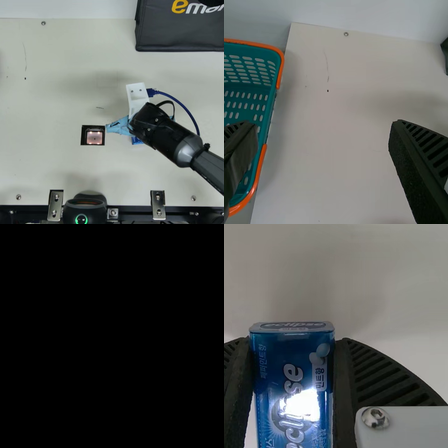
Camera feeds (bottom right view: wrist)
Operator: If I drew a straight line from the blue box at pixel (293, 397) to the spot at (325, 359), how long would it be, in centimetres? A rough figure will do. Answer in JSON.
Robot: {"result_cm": 2}
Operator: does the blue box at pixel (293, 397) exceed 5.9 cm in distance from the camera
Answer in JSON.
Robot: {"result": true}
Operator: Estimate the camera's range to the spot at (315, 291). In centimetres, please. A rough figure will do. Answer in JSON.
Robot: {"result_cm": 15}
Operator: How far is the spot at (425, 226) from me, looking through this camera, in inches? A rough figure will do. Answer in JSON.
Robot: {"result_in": 6}
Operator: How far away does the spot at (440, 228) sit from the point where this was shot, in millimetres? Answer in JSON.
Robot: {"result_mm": 150}
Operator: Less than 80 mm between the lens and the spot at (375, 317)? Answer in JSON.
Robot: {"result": false}
